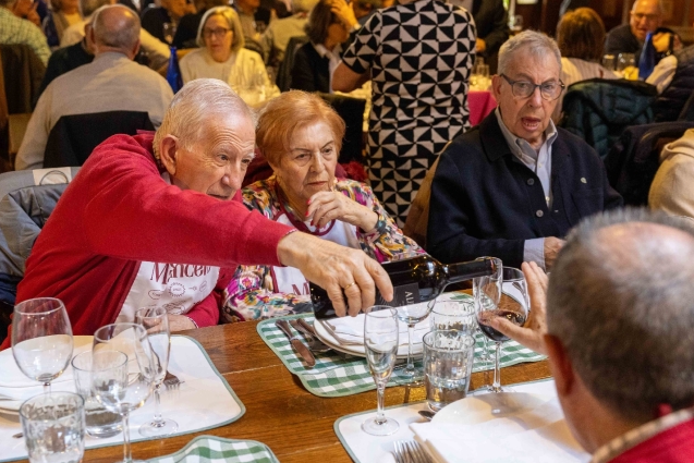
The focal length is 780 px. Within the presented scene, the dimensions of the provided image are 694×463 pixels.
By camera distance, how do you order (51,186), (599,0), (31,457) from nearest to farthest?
1. (31,457)
2. (51,186)
3. (599,0)

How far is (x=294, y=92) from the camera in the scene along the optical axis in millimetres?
2424

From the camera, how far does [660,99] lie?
4.80 meters

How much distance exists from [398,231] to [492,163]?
1.37ft

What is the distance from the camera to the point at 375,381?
1.44m

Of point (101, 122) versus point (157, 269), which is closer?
point (157, 269)

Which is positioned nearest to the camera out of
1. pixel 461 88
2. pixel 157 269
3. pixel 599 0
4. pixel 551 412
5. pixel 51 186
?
pixel 551 412

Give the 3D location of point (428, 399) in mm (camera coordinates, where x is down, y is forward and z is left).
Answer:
(321, 1494, -156)

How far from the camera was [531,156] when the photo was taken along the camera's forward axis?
261cm

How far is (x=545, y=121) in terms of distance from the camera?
2589 millimetres

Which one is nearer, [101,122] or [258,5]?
[101,122]

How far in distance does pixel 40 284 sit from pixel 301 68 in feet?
10.9

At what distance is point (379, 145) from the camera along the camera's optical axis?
3.86 meters

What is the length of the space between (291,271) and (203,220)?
0.75 meters

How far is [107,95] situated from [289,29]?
2.95 metres

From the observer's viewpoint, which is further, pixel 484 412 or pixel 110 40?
pixel 110 40

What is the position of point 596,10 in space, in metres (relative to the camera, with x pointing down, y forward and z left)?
(-2.70, 9.57, -3.05)

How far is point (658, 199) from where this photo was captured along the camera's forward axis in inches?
109

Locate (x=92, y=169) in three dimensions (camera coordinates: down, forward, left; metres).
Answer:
(-0.14, 1.82, 0.59)

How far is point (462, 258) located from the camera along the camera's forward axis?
98.6 inches

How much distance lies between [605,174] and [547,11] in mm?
7722

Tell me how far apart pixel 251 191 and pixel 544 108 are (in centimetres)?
100

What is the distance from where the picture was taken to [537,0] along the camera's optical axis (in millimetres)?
9947
